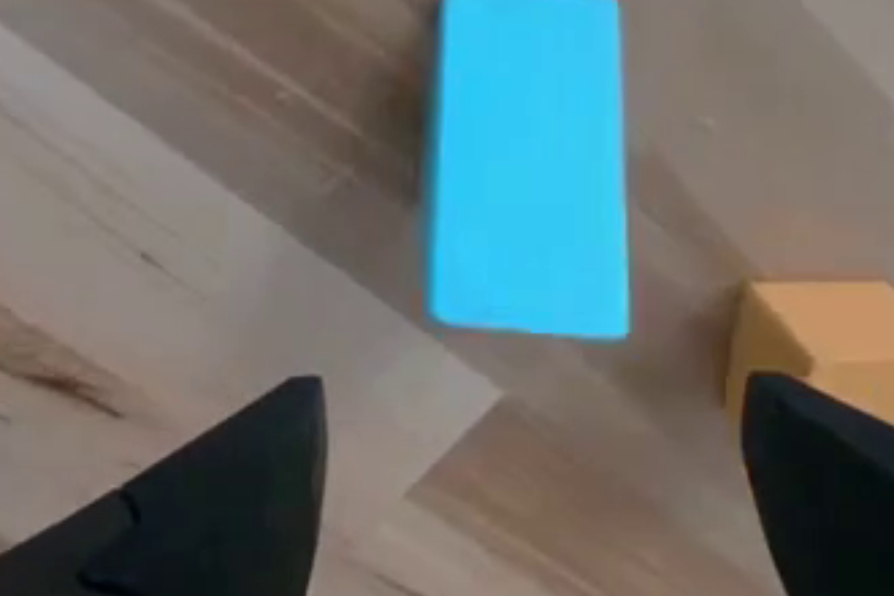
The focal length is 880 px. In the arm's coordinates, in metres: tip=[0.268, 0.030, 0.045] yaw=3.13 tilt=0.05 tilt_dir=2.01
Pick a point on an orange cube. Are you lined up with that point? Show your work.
Orange cube: at (852, 367)
Going straight down, the gripper lands at: (534, 353)
Error right in the image ≈ 0.053 m
Error up in the image ≈ -0.012 m
Image right, in the arm's axes = (cos(yaw), sin(yaw)) = (cos(3.13), sin(3.13)) = (-1.000, 0.012)
Image up, in the arm's axes = (-sin(yaw), cos(yaw)) = (-0.012, -1.000)
Move = error right × image right + error up × image up = 0.053 × (-1.000, 0.012) + (-0.012) × (-0.012, -1.000) = (-0.053, 0.013) m
Goal = tip + move = (0.268, 0.030) + (-0.053, 0.013) = (0.215, 0.043) m
Length of the move = √((-0.053)² + 0.013²) = 0.055 m
Lined up (within 0.02 m)? 0.055 ≥ 0.02, so no
